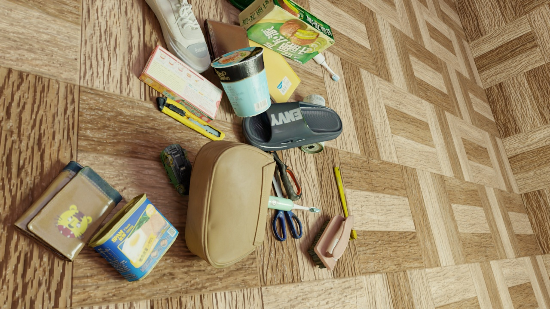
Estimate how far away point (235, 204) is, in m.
0.614
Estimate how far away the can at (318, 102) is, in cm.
98.1
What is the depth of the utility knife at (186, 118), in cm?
74.7
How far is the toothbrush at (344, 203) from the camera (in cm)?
100.1
